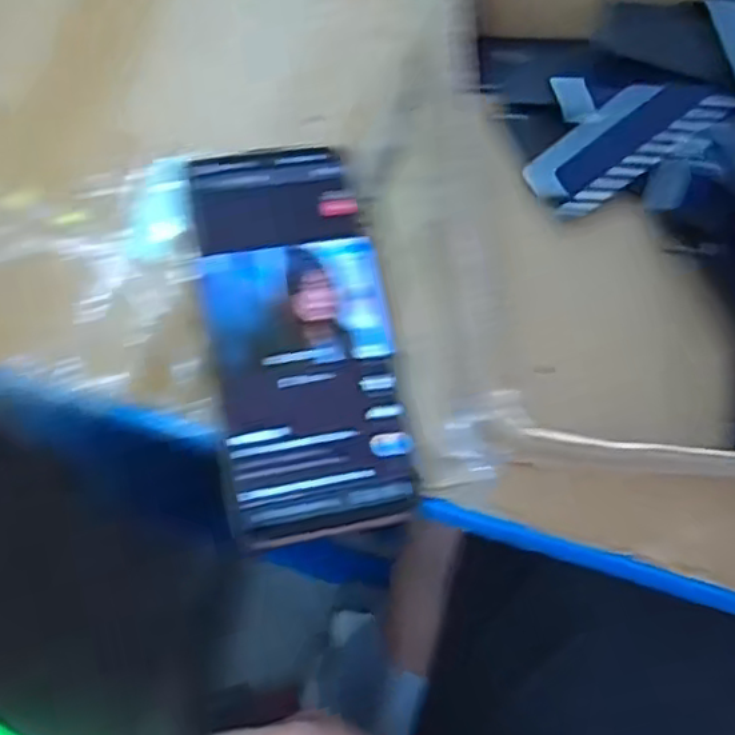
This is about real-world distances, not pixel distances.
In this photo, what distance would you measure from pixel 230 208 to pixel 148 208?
0.035 m

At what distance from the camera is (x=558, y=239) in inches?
15.14

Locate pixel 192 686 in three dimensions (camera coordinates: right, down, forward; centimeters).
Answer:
(-22.0, 39.7, 102.3)

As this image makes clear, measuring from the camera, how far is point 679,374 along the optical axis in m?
0.374

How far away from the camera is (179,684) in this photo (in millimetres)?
1019

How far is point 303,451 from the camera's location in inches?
12.77

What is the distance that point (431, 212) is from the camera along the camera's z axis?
1.267 feet

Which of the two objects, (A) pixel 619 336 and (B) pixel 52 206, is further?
(A) pixel 619 336

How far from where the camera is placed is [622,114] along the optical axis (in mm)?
390

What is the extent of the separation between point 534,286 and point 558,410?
5.8 centimetres

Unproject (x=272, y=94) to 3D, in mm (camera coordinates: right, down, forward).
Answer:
(-45, -129, 382)

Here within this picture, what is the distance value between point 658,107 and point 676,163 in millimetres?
30

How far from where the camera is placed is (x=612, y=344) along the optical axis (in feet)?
1.248

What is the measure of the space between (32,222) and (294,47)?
15.0cm

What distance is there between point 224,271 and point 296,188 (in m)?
0.050

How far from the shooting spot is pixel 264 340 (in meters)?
0.334

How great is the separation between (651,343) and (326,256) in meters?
0.151

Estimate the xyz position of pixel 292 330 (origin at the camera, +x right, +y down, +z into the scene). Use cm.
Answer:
(-3.1, -1.6, 33.8)

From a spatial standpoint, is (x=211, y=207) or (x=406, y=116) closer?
(x=211, y=207)

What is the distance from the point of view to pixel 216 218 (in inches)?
13.58

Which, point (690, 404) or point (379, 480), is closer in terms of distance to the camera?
point (379, 480)
